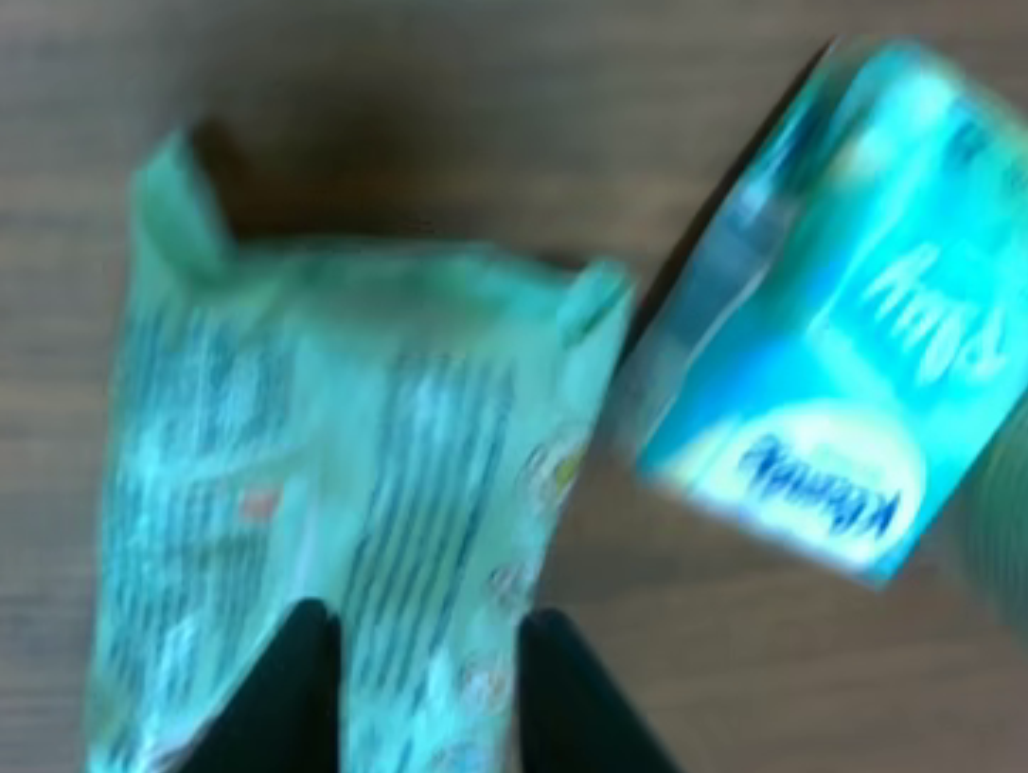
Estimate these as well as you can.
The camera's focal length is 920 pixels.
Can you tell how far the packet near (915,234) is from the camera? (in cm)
roughly 13.1 cm
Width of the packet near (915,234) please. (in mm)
roughly 52 mm
